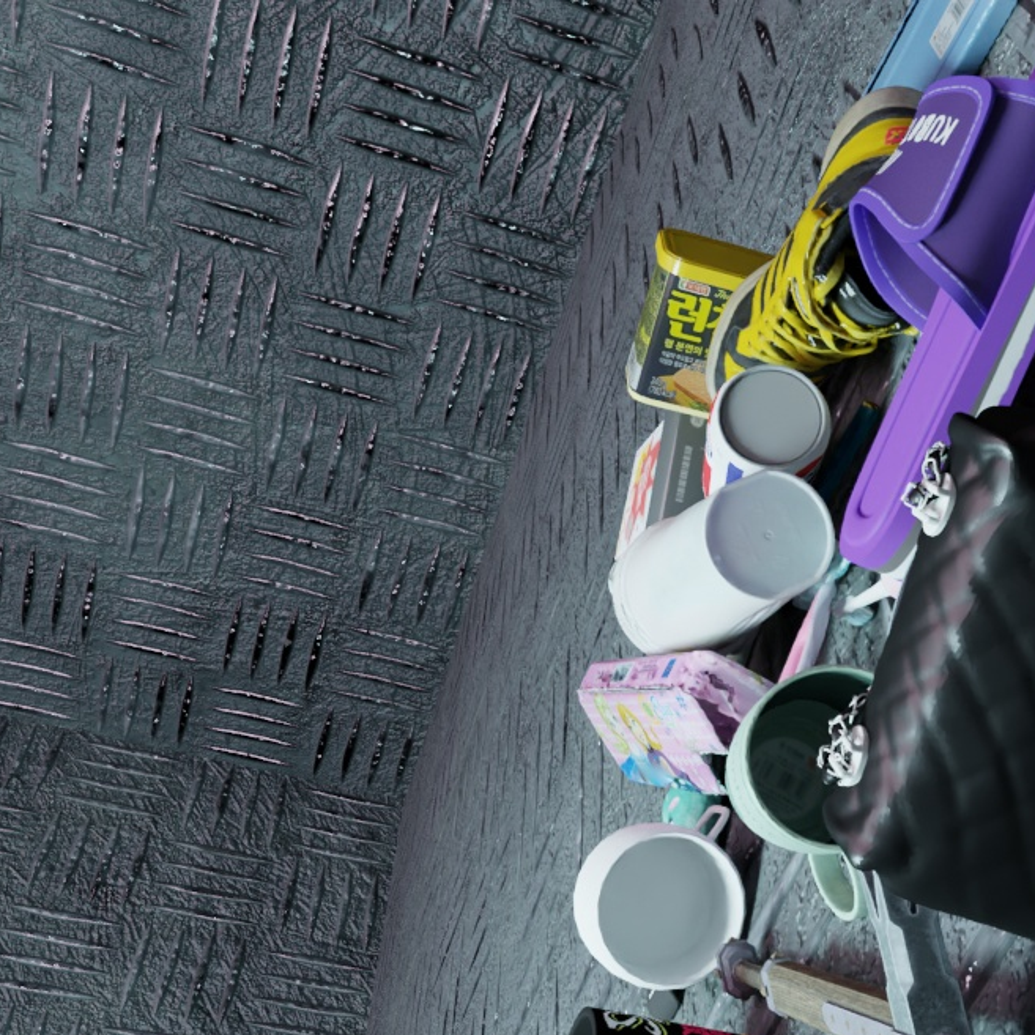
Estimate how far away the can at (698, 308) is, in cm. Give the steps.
Opposite edges: (714, 238), (669, 410)
True size across the line of sight ≈ 11.8 cm
Apparent size = sqrt((714 - 669)^2 + (410 - 238)^2) = 178 px
Focal length ≈ 1450 px
Depth = focal length * true size / apparent size = 1450 * 11.8 / 178 = 96.1 cm
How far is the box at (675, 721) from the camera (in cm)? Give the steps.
Opposite edges: (580, 685), (773, 685)
True size across the line of sight ≈ 12.0 cm
Apparent size = 773 - 580 = 193 px
Depth = focal length * true size / apparent size = 1450 * 12.0 / 193 = 90.2 cm
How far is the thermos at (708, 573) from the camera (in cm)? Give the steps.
Opposite edges: (617, 622), (827, 508)
True size across the line of sight ≈ 14.0 cm
Apparent size = sqrt((827 - 617)^2 + (622 - 508)^2) = 239 px
Depth = focal length * true size / apparent size = 1450 * 14.0 / 239 = 84.9 cm
